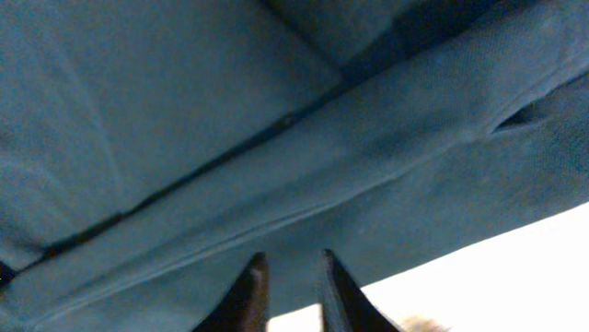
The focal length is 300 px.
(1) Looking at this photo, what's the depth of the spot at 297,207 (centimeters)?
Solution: 17.5 cm.
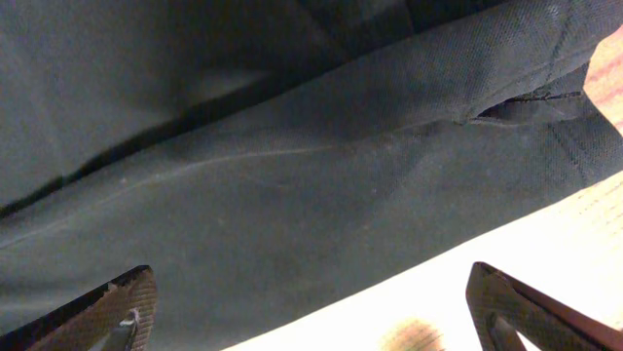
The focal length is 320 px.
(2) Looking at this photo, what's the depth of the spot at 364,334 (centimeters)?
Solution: 19.1 cm.
